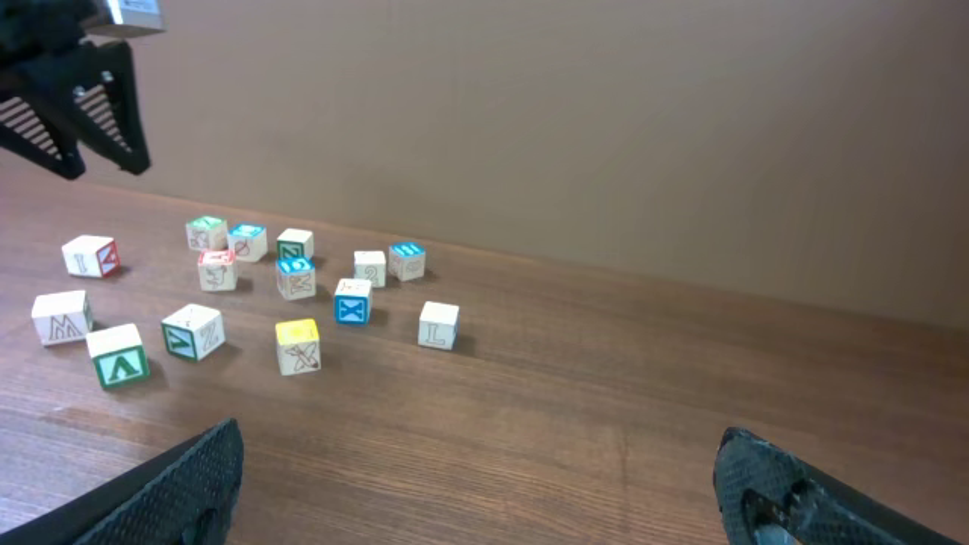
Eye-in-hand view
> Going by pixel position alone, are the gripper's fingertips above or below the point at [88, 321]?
Below
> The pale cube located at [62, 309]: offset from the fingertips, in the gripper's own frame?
Left 31.9 centimetres / down 10.9 centimetres / forward 25.0 centimetres
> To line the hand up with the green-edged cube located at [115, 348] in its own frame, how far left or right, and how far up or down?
Left 25.3 centimetres / down 11.7 centimetres
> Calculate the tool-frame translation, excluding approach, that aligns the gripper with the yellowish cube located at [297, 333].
Left 14.2 centimetres / down 12.9 centimetres
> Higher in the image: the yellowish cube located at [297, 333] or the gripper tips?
The yellowish cube located at [297, 333]
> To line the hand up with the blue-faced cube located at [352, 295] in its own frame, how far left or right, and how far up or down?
Left 11.7 centimetres / down 13.3 centimetres
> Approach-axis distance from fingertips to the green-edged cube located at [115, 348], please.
About 20.9 centimetres
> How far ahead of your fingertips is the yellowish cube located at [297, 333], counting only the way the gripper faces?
About 24.9 centimetres
